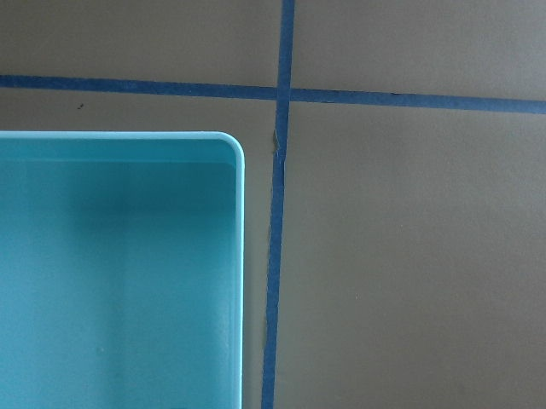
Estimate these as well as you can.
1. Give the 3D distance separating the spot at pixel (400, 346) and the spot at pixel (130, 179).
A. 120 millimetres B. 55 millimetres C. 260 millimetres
C
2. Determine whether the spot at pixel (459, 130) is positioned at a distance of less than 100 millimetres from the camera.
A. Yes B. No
B
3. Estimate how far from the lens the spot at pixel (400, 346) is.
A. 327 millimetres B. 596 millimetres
A
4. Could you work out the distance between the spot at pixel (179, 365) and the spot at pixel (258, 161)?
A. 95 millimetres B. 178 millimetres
B
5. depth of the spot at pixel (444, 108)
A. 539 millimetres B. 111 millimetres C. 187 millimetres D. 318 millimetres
D
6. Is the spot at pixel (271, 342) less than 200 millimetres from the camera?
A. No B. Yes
A
